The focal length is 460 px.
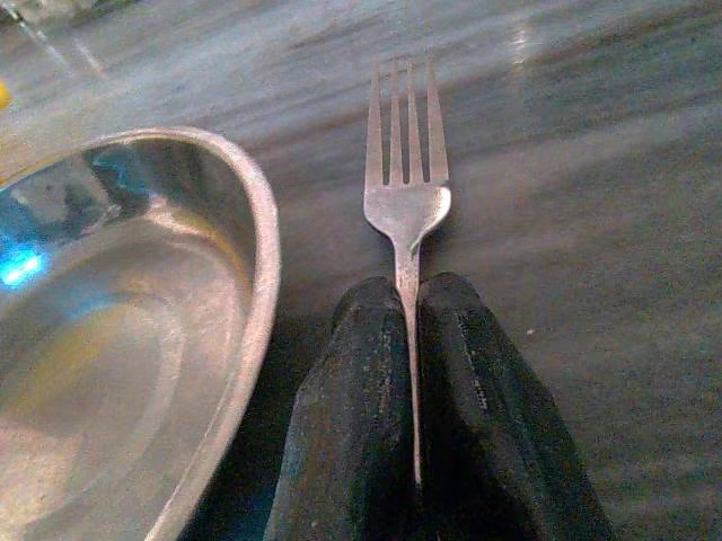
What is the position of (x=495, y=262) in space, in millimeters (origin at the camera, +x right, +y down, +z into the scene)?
(32, 0, 109)

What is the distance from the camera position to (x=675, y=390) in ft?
0.266

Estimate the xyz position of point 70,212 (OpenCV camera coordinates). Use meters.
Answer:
(-0.102, -0.018, 0.161)

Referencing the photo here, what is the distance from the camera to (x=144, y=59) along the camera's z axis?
0.305 meters

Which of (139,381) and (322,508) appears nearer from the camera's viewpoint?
(322,508)

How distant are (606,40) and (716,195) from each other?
0.236 ft

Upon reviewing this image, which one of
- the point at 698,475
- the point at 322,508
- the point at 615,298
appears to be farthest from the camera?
the point at 615,298

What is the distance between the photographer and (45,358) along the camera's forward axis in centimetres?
14.5

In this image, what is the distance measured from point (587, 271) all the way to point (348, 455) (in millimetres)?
71

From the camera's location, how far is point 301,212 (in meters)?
0.142

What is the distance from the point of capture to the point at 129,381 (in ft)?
0.411

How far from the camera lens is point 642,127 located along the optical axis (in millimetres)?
119

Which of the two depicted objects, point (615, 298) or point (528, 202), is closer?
point (615, 298)

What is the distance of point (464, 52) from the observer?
16.8cm

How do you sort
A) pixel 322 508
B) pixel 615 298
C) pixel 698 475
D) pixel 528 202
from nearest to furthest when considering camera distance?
pixel 322 508, pixel 698 475, pixel 615 298, pixel 528 202

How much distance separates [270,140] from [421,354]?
0.125 meters

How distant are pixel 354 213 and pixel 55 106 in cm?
28.0

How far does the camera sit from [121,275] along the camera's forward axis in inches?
6.07

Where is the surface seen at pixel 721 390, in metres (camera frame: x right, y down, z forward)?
(0.062, 0.022, 0.079)

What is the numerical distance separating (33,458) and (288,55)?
0.194 metres

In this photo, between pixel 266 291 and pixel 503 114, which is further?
pixel 503 114

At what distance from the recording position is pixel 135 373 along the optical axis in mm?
126

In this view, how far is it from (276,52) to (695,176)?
198mm
